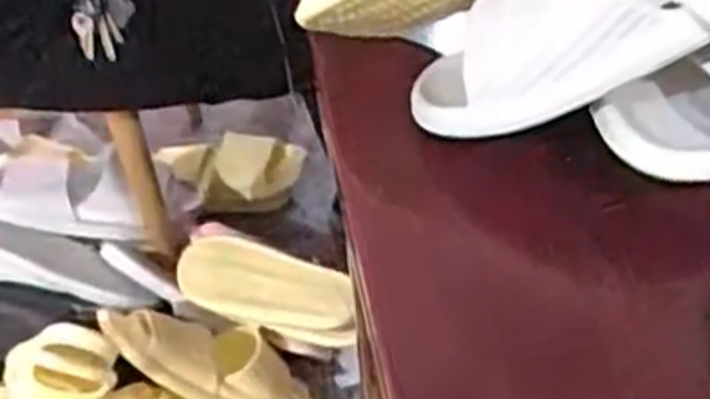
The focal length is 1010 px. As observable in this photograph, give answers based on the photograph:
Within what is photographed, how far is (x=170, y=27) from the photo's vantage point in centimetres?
114.5

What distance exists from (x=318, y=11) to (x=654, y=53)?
0.197 m

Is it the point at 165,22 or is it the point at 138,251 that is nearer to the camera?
the point at 165,22

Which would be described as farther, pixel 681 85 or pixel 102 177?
pixel 102 177

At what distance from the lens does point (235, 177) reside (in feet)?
5.126

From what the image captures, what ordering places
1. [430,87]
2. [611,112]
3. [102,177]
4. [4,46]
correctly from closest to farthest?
[611,112]
[430,87]
[4,46]
[102,177]

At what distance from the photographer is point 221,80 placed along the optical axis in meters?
1.187

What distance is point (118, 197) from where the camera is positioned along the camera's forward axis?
4.707 feet

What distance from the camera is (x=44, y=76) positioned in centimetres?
115.6

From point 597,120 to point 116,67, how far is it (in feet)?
2.466

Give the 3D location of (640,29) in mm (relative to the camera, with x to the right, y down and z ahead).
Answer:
(136, -81, 476)

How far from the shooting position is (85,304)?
135.0 centimetres

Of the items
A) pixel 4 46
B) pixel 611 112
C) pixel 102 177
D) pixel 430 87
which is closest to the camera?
pixel 611 112

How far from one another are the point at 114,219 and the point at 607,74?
1.052 meters

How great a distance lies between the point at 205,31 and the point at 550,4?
70.3 cm

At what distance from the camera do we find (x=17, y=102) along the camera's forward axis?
46.97 inches

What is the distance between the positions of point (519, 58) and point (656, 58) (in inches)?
2.73

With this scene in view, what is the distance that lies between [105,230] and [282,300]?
0.944 feet

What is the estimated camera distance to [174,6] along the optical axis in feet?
3.705

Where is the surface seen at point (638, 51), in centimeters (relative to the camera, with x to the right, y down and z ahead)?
(13.7, -7.2, 48.1)

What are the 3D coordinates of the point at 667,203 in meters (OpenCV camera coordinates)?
(0.174, 0.002, 0.549)

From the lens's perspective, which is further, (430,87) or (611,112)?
(430,87)

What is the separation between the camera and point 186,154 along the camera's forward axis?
1640 millimetres
